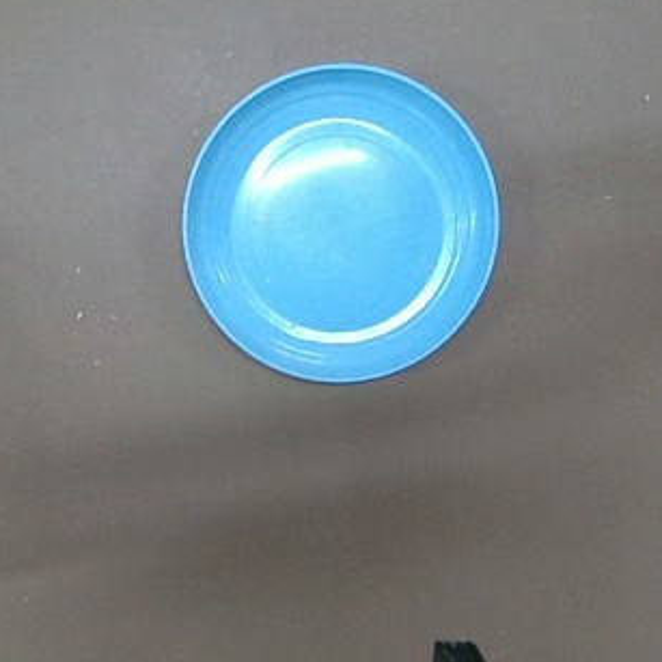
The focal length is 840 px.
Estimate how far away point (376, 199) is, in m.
0.536
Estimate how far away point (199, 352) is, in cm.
55.9
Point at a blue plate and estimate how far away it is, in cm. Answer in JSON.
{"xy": [343, 199], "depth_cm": 53.7}
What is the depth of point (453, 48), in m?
0.532
